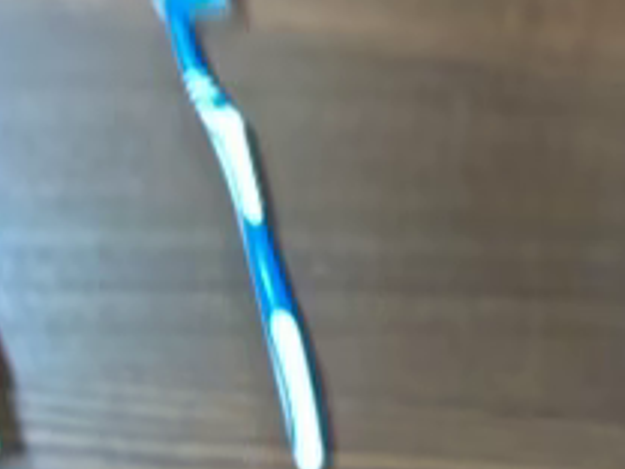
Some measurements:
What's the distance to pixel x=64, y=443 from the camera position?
30.8 cm
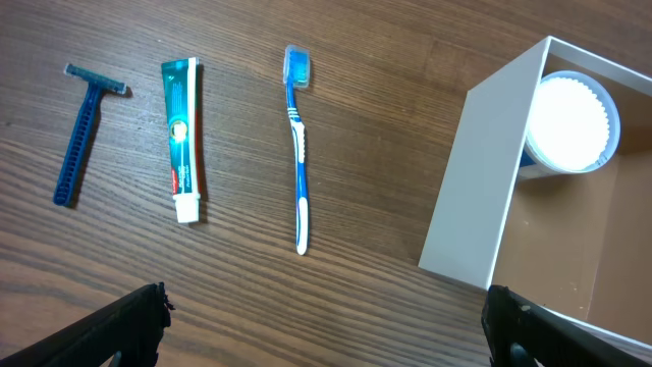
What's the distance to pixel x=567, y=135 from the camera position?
24.8 cm
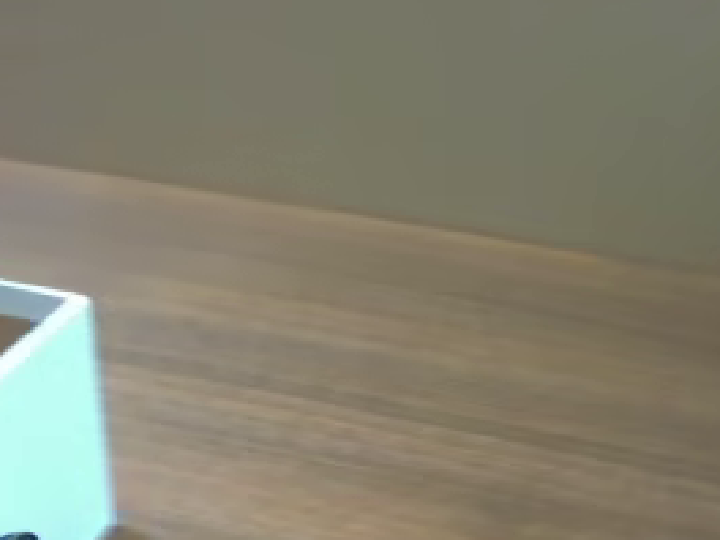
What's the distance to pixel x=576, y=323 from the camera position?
52.5 cm
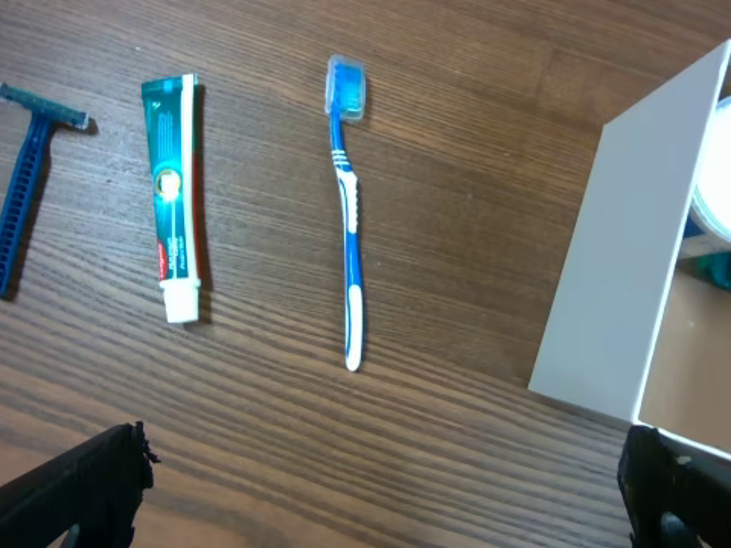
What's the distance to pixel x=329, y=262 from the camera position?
29.7 cm
